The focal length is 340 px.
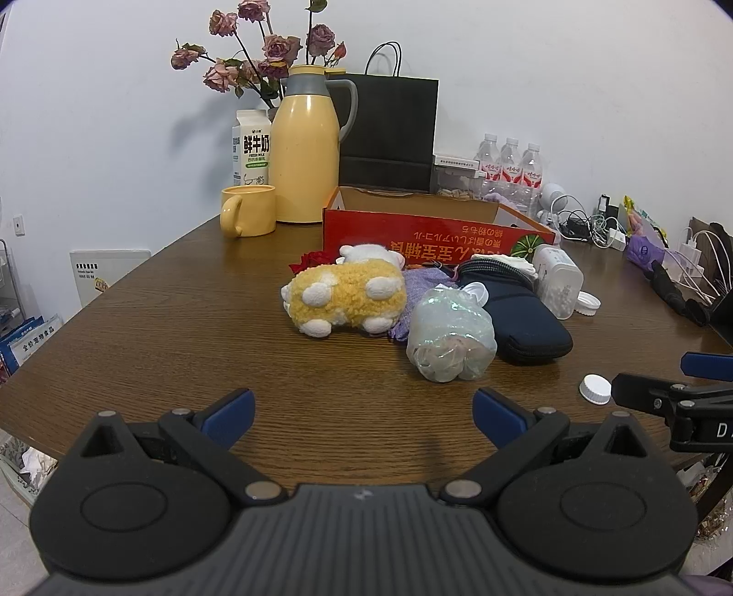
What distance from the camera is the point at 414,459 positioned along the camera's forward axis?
179mm

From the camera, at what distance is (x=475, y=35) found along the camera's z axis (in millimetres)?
638

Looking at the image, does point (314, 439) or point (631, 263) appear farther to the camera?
point (631, 263)

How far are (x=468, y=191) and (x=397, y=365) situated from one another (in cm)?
59.1

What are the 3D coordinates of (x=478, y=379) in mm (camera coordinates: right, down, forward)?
(86, 56, 245)

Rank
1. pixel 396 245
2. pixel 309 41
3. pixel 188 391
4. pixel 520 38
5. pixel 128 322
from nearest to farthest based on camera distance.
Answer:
1. pixel 188 391
2. pixel 128 322
3. pixel 396 245
4. pixel 309 41
5. pixel 520 38

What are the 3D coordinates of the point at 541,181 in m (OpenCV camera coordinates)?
(0.459, -0.324, 0.762)

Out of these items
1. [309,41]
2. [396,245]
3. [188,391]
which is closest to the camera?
[188,391]

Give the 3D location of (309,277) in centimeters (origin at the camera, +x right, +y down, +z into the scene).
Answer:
(-4.3, -2.3, 26.9)

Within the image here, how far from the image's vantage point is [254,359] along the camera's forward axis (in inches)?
9.93

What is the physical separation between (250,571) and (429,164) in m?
0.767

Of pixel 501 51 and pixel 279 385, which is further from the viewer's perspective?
pixel 501 51

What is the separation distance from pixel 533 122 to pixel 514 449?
0.940m

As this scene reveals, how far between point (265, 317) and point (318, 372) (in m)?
0.095

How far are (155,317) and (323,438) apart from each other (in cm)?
21.6

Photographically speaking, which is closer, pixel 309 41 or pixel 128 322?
pixel 128 322

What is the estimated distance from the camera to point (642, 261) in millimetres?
597

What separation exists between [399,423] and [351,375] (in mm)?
55

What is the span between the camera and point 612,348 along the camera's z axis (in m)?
0.294

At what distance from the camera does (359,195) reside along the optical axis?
0.617 m

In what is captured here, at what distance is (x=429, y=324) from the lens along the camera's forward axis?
0.227 metres

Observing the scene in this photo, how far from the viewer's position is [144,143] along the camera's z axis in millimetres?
767

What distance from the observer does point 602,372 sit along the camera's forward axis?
25.6 cm
